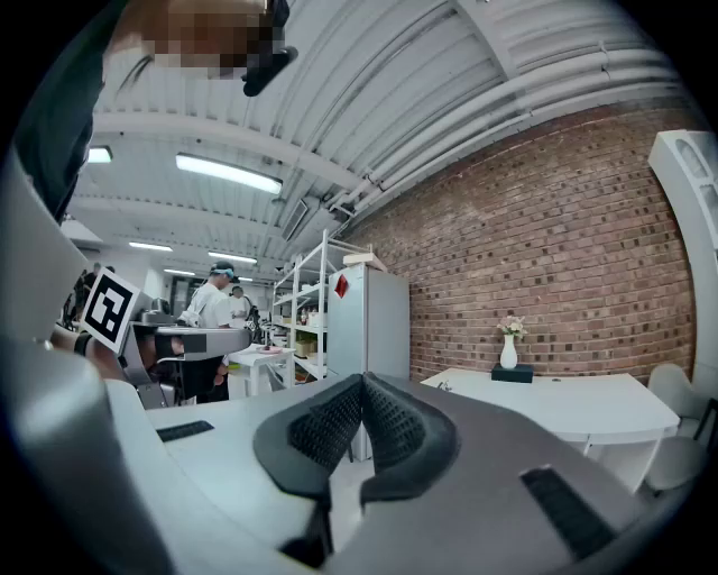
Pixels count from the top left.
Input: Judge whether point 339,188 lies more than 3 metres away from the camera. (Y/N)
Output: N
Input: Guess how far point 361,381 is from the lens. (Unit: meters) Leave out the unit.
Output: 0.10
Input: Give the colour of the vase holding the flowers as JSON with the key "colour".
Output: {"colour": "white"}
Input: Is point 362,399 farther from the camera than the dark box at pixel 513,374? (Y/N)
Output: N
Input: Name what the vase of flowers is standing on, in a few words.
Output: A dark box
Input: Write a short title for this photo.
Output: Gripper's view of a bright workshop
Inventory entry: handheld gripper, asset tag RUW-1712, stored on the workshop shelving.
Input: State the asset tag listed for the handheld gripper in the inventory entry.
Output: The handheld gripper's asset tag is RUW-1712.
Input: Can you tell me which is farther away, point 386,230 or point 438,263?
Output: point 386,230
